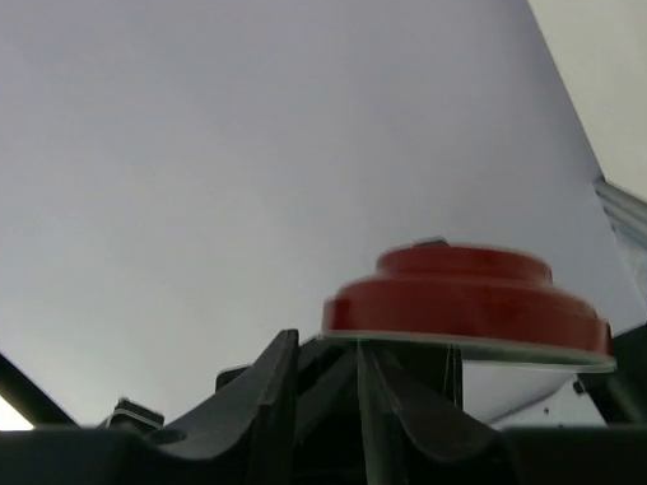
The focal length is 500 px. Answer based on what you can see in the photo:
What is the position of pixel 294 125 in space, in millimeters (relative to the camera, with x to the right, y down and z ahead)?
(-36, -148, 646)

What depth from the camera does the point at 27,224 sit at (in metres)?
0.707

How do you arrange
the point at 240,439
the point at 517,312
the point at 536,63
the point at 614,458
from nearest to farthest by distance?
the point at 614,458
the point at 240,439
the point at 517,312
the point at 536,63

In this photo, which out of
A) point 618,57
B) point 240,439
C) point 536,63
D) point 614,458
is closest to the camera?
point 614,458

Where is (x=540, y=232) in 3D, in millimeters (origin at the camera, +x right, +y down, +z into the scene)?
(301, -14, 685)

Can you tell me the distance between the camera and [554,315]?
0.112 metres

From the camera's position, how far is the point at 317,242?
2.301 feet

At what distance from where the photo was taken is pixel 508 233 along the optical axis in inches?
27.07

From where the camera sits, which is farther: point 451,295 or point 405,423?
point 451,295

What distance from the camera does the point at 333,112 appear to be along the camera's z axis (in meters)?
0.638

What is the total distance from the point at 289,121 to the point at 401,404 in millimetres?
590

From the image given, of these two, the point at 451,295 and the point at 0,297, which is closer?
the point at 451,295

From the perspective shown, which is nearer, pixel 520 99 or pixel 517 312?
pixel 517 312

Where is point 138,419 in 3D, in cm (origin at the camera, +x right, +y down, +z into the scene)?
(-8.5, 8.1, 22.5)

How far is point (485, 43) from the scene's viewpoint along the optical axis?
601mm

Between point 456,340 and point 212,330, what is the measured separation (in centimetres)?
68.6

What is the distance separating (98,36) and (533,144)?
555 mm

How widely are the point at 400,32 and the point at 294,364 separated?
1.826ft

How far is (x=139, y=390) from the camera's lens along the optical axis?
80.7cm

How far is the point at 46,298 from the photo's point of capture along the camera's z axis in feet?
2.462

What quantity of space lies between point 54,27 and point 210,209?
28.2 centimetres

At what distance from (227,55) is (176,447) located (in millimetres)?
617

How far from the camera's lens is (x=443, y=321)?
113 mm
